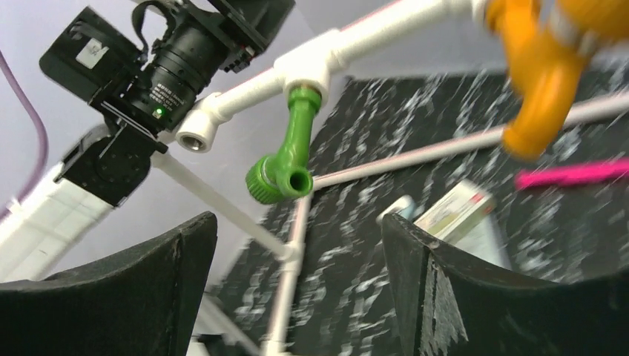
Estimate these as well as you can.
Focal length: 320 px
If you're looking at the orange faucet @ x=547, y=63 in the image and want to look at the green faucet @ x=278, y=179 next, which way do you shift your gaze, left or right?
left

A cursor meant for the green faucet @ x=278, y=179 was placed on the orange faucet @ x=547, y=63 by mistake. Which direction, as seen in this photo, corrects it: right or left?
left

